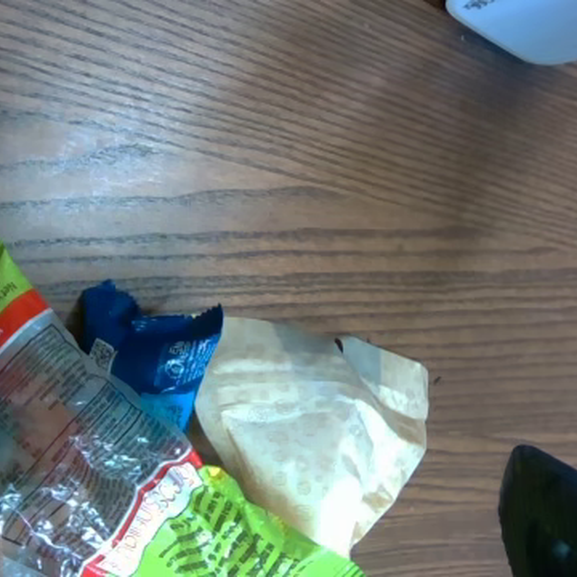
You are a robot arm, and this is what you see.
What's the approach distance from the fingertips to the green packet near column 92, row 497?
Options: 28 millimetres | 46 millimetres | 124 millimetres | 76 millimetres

46 millimetres

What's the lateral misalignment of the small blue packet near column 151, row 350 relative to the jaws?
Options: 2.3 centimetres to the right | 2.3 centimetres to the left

2.3 centimetres to the left

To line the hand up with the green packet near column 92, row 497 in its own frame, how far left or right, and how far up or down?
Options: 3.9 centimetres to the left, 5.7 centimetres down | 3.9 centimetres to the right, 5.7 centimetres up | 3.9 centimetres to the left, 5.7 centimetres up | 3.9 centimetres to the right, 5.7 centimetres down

3.9 centimetres to the left, 5.7 centimetres down

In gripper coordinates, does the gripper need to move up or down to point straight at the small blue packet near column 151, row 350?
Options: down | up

down

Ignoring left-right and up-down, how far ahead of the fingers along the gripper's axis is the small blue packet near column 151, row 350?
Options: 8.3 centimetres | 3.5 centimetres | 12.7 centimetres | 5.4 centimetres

8.3 centimetres

